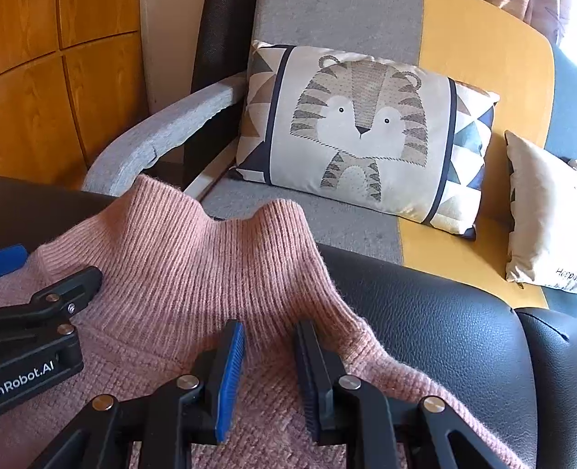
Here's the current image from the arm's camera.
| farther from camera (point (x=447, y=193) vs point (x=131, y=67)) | point (x=131, y=67) |
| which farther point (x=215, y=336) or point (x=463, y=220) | point (x=463, y=220) |
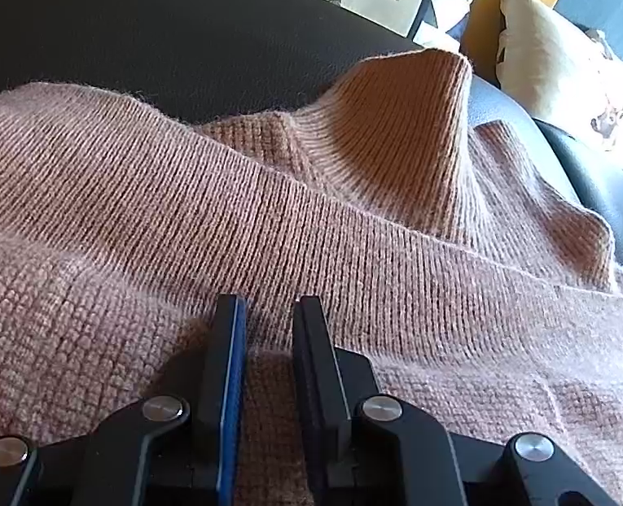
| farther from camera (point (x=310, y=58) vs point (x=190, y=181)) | point (x=310, y=58) |
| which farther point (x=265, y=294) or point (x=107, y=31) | point (x=107, y=31) |
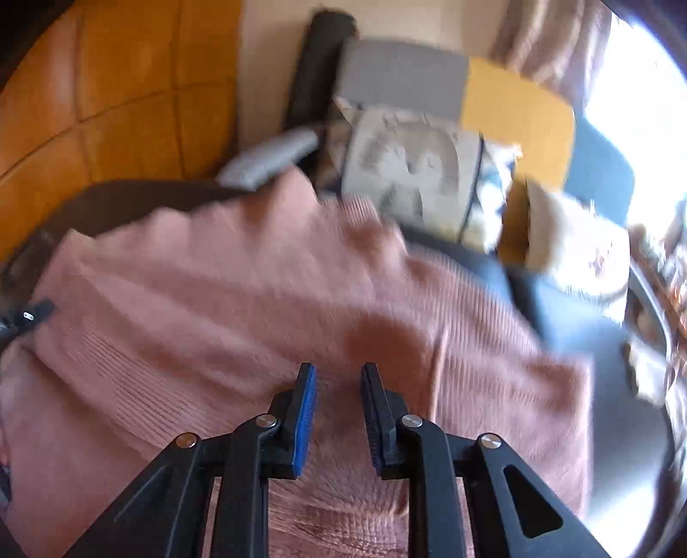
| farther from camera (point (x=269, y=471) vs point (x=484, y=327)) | point (x=484, y=327) |
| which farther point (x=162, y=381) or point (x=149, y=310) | point (x=149, y=310) |
